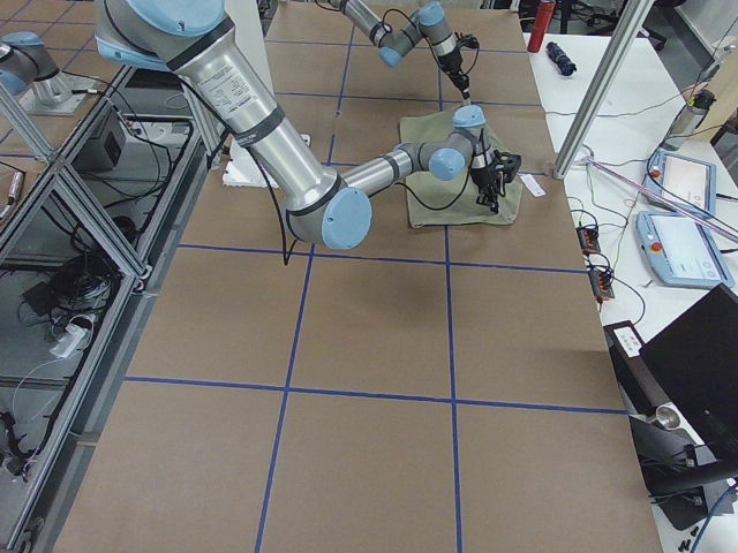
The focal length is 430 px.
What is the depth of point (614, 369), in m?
1.068
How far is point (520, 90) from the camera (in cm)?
175.0
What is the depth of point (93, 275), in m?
2.008
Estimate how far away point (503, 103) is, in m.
1.692
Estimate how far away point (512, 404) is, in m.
1.000
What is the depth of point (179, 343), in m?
1.087
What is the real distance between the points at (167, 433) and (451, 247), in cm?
88.2
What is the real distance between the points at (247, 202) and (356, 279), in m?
0.467
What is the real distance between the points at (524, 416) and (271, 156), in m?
0.791
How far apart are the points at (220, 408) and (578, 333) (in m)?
0.912
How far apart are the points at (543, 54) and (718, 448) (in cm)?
186.2
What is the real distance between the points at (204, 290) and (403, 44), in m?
1.046
